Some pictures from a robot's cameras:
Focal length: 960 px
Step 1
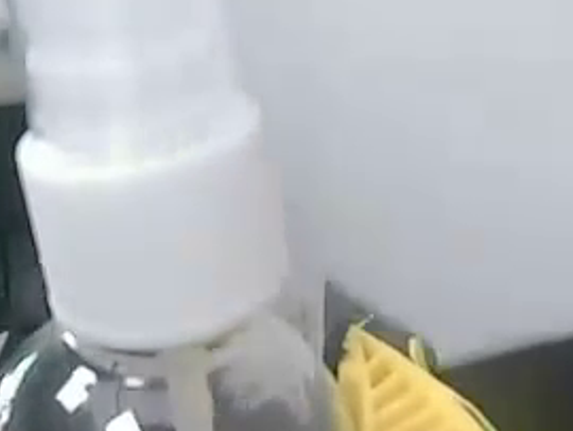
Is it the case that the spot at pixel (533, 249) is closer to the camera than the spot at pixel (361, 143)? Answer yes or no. yes
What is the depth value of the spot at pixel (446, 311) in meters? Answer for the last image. about 1.23 metres
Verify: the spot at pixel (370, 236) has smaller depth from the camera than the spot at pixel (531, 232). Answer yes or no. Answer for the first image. no
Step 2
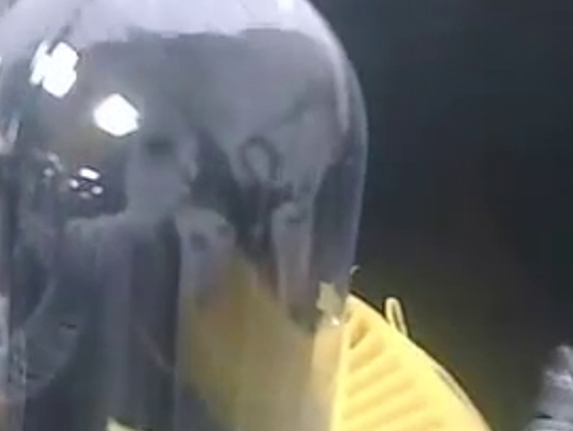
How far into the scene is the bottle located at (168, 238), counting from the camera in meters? about 0.09 metres
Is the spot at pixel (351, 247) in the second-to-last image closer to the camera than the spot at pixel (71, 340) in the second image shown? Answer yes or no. no
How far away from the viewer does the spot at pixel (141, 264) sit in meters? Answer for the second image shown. about 0.09 metres
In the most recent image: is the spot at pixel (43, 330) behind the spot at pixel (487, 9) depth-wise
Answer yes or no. no
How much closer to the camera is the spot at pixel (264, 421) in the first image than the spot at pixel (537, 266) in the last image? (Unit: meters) 0.25 metres
